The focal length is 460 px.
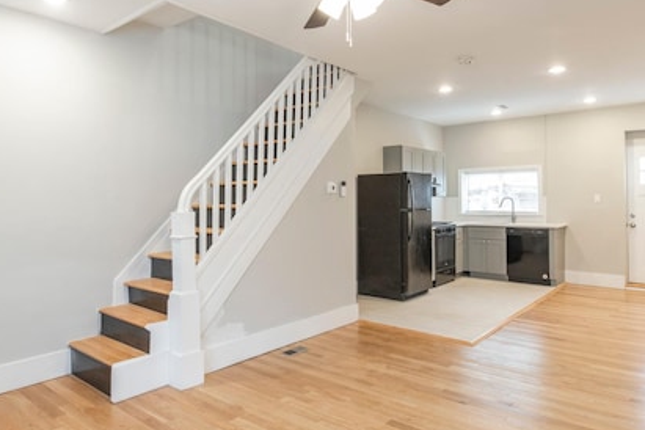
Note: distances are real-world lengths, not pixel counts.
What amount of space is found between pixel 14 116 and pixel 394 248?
4016 mm

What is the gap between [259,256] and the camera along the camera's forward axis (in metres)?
3.72

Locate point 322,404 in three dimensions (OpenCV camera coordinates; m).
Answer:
(0.00, 1.15, 2.86)

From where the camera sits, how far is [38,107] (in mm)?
3098

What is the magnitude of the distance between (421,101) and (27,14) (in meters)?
4.45

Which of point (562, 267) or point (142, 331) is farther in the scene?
point (562, 267)

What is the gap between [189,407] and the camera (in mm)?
2800

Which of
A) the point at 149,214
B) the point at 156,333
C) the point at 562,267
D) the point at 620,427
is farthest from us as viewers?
the point at 562,267

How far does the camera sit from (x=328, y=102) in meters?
4.39

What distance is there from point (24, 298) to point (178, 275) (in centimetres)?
106

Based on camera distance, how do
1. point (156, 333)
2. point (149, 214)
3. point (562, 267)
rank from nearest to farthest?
point (156, 333) < point (149, 214) < point (562, 267)

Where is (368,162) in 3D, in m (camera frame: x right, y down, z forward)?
(0.61, -0.72, 6.25)

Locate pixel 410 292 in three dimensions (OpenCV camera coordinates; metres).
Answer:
(1.04, 0.92, 5.60)

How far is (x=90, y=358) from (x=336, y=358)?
177cm

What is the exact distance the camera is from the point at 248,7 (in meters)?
3.03

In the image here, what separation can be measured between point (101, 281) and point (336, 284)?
2.12 meters

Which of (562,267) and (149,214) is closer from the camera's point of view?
(149,214)

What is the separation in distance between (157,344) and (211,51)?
264 cm

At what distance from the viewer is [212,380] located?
3.21 m

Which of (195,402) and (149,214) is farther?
(149,214)

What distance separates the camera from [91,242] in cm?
343

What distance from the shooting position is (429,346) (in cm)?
397

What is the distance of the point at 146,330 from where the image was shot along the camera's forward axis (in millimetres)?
3055
